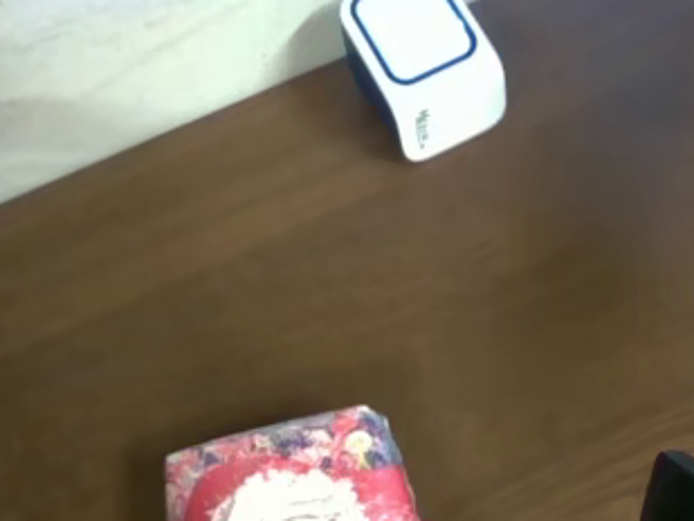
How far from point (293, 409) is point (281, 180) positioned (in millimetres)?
191

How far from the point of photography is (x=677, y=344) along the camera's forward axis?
0.472m

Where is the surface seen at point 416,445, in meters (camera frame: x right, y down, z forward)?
(0.042, 0.115, 0.460)

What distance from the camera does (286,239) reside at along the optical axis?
21.77 inches

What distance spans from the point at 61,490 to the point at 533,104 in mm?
450

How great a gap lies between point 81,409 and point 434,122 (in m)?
0.328

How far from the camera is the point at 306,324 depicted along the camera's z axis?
0.513 metres

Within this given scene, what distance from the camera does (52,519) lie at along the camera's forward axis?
1.523ft

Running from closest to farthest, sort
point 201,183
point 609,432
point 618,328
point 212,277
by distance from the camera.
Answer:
point 609,432 < point 618,328 < point 212,277 < point 201,183

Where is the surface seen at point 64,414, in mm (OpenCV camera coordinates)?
(-200, 109, 502)

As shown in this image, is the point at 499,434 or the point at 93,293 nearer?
the point at 499,434

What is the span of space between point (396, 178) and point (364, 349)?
0.144m

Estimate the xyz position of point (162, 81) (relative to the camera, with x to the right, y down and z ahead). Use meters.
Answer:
(-0.153, -0.147, 0.588)

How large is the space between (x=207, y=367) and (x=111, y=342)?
0.080 m

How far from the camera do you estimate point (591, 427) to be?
0.453 m

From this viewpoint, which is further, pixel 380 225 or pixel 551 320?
pixel 380 225

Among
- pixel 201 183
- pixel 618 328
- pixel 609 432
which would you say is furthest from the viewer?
pixel 201 183

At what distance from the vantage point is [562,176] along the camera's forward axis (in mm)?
548

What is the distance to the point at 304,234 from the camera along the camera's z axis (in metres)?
0.553

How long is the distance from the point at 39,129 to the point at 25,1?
0.118 m

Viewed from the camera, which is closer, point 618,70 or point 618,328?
point 618,328

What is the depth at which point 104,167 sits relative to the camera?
2.020ft

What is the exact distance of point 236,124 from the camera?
62.0 cm
